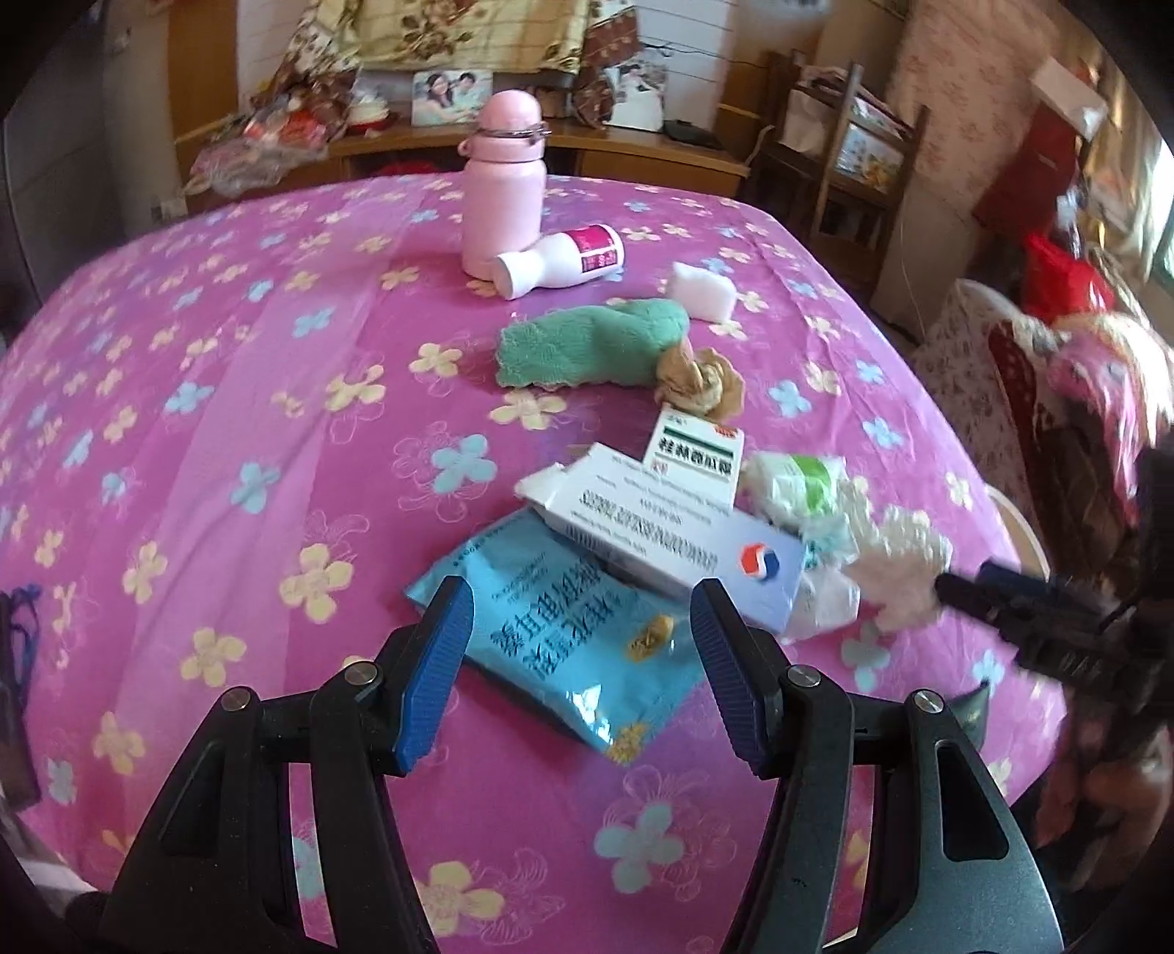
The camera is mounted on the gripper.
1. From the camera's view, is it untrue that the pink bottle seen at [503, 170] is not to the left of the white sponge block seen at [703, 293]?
yes
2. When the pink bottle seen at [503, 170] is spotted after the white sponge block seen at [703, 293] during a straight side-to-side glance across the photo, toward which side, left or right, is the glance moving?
left
